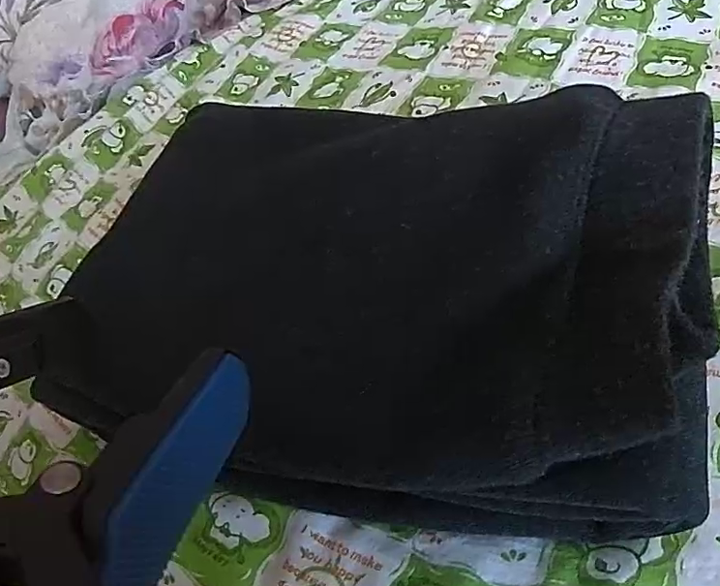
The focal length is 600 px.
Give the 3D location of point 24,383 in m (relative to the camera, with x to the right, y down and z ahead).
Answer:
(-0.177, 0.054, 0.274)

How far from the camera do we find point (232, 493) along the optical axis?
0.201m

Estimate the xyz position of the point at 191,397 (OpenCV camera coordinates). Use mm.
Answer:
(-28, 18, 96)

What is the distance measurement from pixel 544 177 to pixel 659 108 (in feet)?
0.139

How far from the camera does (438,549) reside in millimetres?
166

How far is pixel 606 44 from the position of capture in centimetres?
28.5

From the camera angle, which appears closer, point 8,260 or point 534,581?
point 534,581

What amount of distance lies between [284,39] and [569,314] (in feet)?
1.170

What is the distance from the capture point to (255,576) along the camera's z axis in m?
0.178

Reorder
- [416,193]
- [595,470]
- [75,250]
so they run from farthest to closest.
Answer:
[75,250] > [416,193] > [595,470]

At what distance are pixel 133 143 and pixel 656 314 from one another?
381 mm

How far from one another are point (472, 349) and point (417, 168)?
0.058 meters

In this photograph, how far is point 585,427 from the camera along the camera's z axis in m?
0.116

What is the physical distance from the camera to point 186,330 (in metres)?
0.179

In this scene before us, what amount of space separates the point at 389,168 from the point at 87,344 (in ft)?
0.402

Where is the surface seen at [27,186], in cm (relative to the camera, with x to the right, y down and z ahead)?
(-26.1, -6.6, 40.4)

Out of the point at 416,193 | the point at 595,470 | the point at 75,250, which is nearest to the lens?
the point at 595,470

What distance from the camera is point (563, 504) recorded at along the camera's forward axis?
5.33 inches

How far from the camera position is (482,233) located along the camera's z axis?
0.490 ft

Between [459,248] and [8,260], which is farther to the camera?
[8,260]

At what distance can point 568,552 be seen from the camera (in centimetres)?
15.3

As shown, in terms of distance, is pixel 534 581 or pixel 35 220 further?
pixel 35 220

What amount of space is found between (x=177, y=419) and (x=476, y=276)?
0.084 meters
